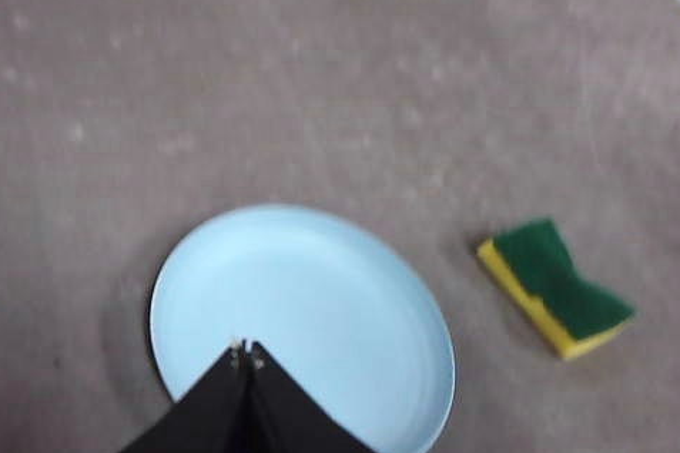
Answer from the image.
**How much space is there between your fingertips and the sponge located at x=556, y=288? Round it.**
42 centimetres

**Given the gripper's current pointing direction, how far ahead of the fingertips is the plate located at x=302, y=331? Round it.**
27 centimetres

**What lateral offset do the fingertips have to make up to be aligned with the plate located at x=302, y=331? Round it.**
4 centimetres right

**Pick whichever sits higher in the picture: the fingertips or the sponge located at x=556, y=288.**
the sponge located at x=556, y=288

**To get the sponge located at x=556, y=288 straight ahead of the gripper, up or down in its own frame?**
down

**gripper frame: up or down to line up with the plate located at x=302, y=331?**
down

